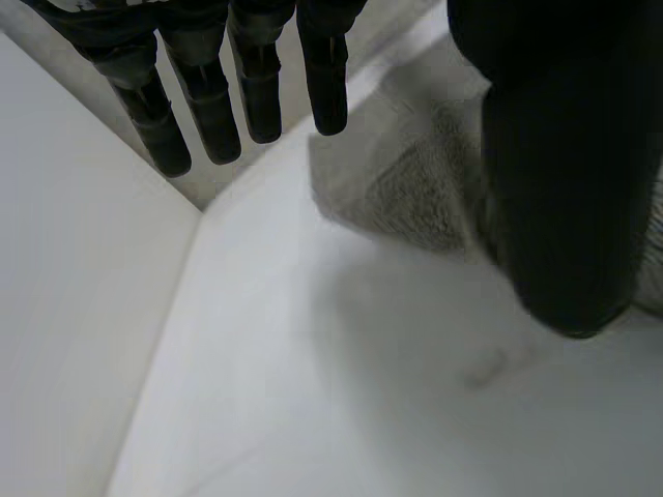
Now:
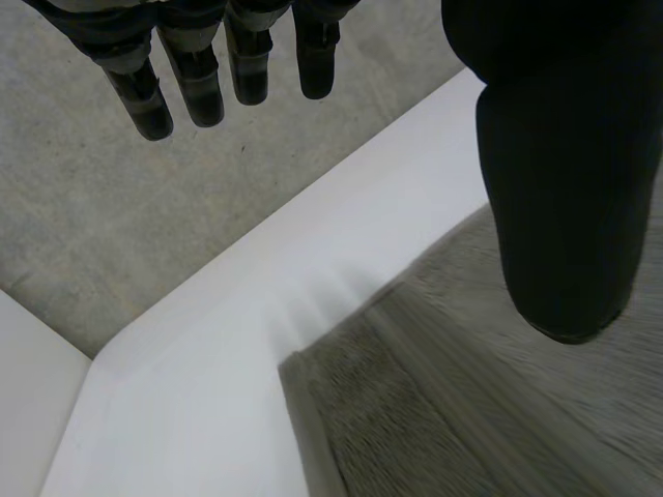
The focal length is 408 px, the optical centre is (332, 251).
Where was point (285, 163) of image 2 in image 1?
[366, 20]
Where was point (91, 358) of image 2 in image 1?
[202, 211]
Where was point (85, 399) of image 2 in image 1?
[201, 234]
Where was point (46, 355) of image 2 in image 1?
[169, 201]
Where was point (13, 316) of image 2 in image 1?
[142, 169]
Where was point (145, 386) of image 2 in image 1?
[247, 213]
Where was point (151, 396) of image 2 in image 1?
[253, 216]
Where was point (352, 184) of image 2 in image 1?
[433, 31]
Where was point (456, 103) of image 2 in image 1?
out of view
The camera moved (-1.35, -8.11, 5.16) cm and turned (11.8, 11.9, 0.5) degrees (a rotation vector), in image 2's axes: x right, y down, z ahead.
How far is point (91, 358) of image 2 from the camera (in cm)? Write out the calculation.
Match in image 1: (202, 211)
Lens distortion: small
Corrected for the turn = (202, 211) rotated by (-11.8, -11.9, -0.5) degrees = (100, 298)
Shift in y = 298 - 358 = -60 px
Pixels from centre = 298 - 251 = 47 px
Depth = (focal length × move down - pixels from centre × move ahead) / shift = (408 × (-8.11) - 47 × 5.16) / (-60) = (-3308.88 - 242.52) / (-60) = -3551.4 / (-60) = 59.2 cm
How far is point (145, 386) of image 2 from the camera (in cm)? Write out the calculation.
Match in image 1: (247, 213)
Lens distortion: small
Corrected for the turn = (247, 213) rotated by (-11.8, -11.9, -0.5) degrees = (153, 299)
Shift in y = 299 - 386 = -87 px
Pixels from centre = 299 - 251 = 48 px
Depth = (focal length × move down - pixels from centre × move ahead) / shift = (408 × (-8.11) - 48 × 5.16) / (-87) = (-3308.88 - 247.68) / (-87) = -3556.56 / (-87) = 40.9 cm
